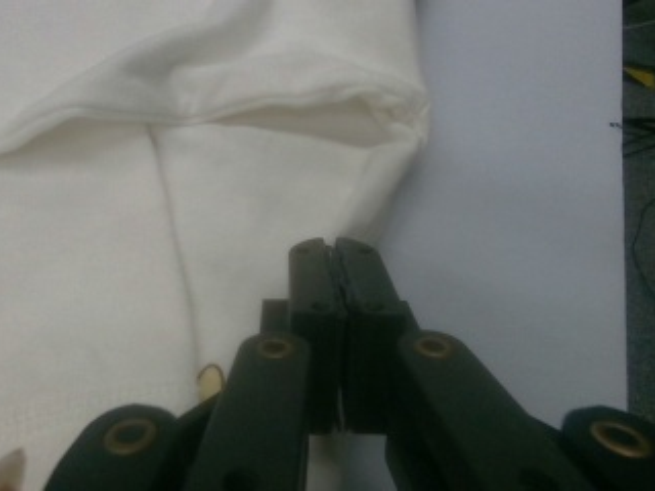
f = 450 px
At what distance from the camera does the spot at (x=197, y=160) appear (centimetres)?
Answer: 13.3
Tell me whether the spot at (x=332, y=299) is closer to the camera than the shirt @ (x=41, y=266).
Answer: Yes
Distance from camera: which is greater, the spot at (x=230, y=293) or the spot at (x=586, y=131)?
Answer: spot at (x=586, y=131)
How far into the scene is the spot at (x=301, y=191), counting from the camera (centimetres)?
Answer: 12.8
